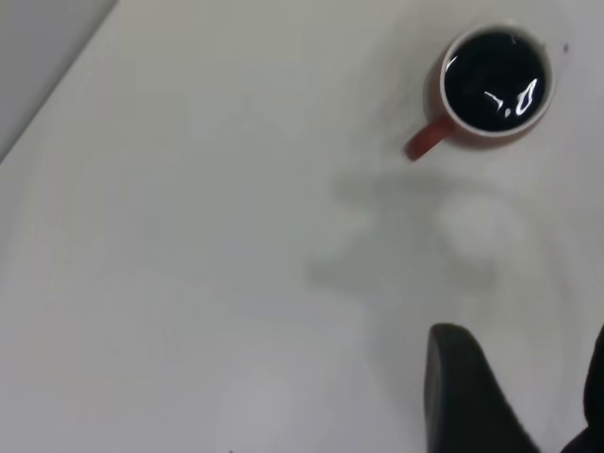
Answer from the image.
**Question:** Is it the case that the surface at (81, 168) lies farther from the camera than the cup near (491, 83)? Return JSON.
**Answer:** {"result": true}

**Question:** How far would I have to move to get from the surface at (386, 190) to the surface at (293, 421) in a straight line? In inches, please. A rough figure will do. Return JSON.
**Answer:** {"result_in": 9}

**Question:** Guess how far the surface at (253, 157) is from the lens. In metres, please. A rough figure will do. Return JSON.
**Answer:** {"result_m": 0.53}

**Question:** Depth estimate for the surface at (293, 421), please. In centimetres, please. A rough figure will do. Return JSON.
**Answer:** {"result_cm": 55}

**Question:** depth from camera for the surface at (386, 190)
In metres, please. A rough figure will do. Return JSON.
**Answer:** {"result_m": 0.52}

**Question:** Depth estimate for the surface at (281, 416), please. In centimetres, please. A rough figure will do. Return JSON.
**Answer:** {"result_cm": 55}

